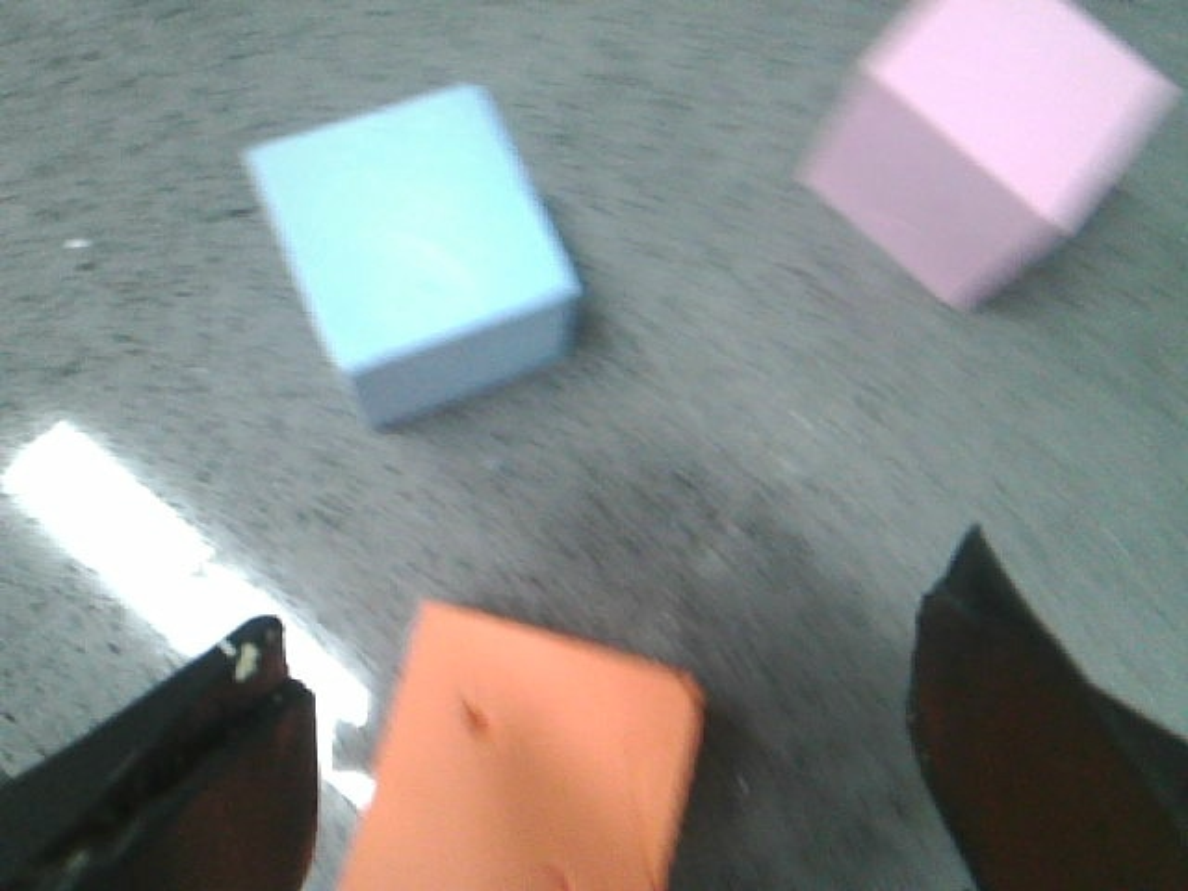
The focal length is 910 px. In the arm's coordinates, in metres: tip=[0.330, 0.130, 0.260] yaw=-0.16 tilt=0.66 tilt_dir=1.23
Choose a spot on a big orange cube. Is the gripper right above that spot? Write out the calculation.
Big orange cube: pixel (533, 765)
Spot straight below the gripper: (557, 684)
Error right in the picture ≈ -0.006 m
Error up in the picture ≈ -0.016 m
Picture right, in the arm's axes = (cos(yaw), sin(yaw)) = (cos(-0.16), sin(-0.16)) = (0.987, -0.159)
Picture up, in the arm's axes = (-sin(yaw), cos(yaw)) = (0.159, 0.987)
Move = error right * picture right + error up * picture up = -0.006 * (0.987, -0.159) + (-0.016) * (0.159, 0.987) = (-0.008, -0.015) m
Goal = tip + move = (0.330, 0.130) + (-0.008, -0.015) = (0.322, 0.115) m
Distance to move = sqrt((-0.008)^2 + (-0.015)^2) = 0.017 m
Lined up (within 0.02 m)? 0.017 < 0.02, so yes
